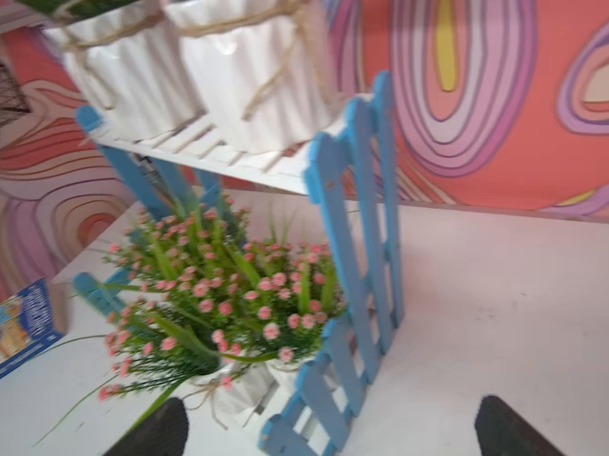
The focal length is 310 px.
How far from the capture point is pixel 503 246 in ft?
1.421

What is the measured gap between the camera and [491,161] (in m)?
0.471

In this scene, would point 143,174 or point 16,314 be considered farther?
point 16,314

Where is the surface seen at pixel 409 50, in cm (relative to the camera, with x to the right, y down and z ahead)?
(15.2, -23.9, 43.5)

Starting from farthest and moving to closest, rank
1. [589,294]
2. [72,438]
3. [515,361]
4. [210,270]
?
1. [72,438]
2. [589,294]
3. [515,361]
4. [210,270]

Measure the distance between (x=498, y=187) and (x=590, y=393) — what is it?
0.308 m

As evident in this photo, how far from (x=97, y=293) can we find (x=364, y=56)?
0.468 metres

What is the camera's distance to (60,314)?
0.582m

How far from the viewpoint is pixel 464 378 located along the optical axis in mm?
327

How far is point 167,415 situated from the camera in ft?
0.279

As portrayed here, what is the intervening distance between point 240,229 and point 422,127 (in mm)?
334

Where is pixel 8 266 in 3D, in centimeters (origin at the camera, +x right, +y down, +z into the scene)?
(-58.2, 7.3, 66.6)

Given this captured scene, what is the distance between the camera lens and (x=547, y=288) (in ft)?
1.210

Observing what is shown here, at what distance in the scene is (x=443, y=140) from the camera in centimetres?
49.1

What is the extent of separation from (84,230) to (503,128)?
89.2 centimetres

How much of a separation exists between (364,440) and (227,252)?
0.238 meters

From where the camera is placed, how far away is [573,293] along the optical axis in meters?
0.355

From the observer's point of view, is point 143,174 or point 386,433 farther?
point 143,174

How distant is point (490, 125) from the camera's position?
442 mm

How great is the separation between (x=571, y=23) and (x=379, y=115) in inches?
12.74

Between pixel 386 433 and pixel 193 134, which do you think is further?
pixel 386 433

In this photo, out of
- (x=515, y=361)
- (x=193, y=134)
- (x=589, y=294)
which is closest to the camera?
(x=193, y=134)

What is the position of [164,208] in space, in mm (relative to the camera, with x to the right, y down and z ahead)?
(-180, -23, 421)
